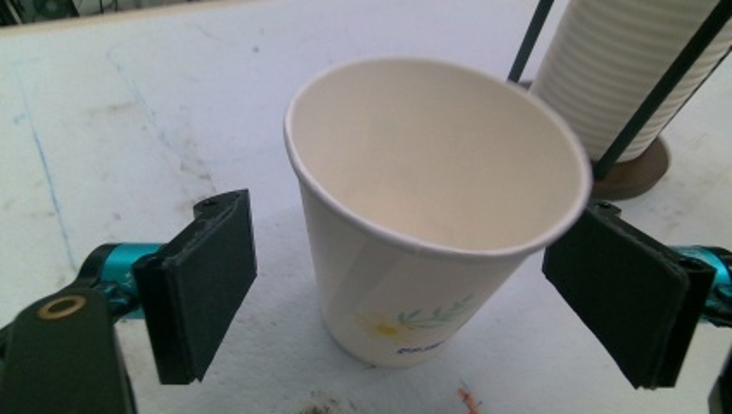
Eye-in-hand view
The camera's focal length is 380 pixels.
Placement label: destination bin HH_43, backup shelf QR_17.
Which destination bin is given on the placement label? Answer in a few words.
Bin HH_43
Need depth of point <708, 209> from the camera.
It's roughly 19.9 centimeters from the lens.
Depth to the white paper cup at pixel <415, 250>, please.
The white paper cup at pixel <415, 250> sits about 6.7 centimeters away.
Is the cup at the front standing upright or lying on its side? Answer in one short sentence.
The cup is standing upright.
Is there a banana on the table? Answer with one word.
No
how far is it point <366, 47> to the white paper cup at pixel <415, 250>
The distance is about 27.0 centimeters.
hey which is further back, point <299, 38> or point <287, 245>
Point <299, 38>.
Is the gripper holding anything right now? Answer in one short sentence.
No, its jaws are open on either side of a paper cup without gripping it.
